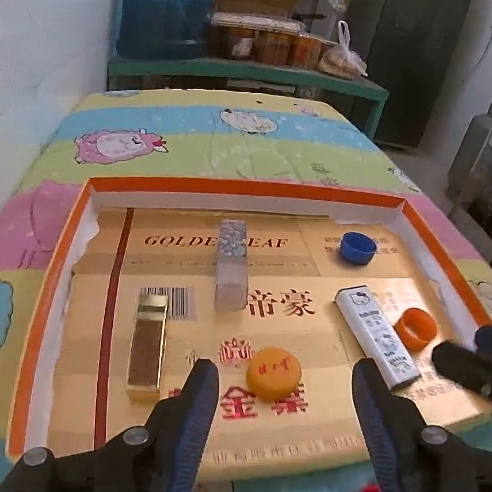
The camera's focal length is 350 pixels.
If the image were rotated 90 degrees clockwise, would the blue cap at pixel (x=357, y=248) be below or above the yellow-orange cap at pixel (x=274, y=372)?
Answer:
below
Turned upside down by a half turn, would the image show the orange-rimmed cardboard tray at pixel (x=83, y=311) in its right half?
Answer:
yes
A hand reaching in from which edge of the photo is more likely to knock the blue cap at pixel (x=357, y=248), left or right?
Answer:
right
Which side of the frame, right or left, is free of the orange cap at pixel (x=418, y=329)?
Answer:
left
